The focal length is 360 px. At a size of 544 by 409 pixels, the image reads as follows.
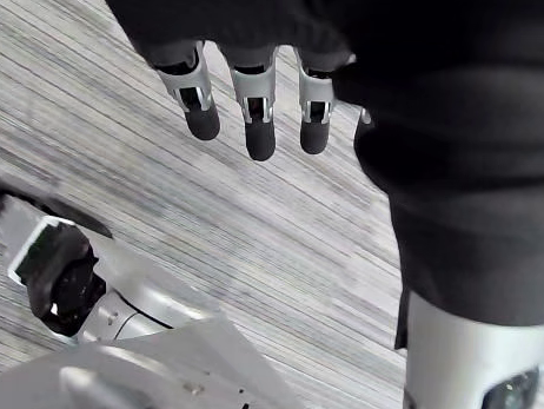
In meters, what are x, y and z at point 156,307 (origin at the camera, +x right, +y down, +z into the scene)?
(-0.112, 0.101, 0.362)

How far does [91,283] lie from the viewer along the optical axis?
35.4 centimetres

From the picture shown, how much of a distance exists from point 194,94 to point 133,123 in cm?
44.0

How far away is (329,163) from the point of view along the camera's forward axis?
2.076 ft

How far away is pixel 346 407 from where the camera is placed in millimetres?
608

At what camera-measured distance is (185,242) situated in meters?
0.557

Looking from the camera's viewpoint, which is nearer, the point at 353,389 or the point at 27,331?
the point at 27,331

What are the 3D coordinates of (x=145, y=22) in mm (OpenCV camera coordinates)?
(-30, -43, 87)

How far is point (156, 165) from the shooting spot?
0.555 meters

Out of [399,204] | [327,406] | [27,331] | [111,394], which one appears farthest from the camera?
[327,406]

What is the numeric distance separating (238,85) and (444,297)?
0.124 meters

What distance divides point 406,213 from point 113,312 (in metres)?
0.335

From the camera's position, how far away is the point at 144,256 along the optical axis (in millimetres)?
537

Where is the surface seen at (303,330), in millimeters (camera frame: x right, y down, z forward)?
(54, 211, 595)

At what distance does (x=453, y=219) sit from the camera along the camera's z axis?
0.205ft

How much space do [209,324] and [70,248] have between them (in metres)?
0.174

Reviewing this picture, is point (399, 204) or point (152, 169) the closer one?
point (399, 204)

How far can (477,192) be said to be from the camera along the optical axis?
0.192 feet

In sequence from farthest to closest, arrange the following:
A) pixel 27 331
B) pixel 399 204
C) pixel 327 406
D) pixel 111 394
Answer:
pixel 327 406, pixel 27 331, pixel 111 394, pixel 399 204

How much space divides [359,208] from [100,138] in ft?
1.428

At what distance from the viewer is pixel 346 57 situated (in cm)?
9.4

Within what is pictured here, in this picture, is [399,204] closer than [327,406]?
Yes
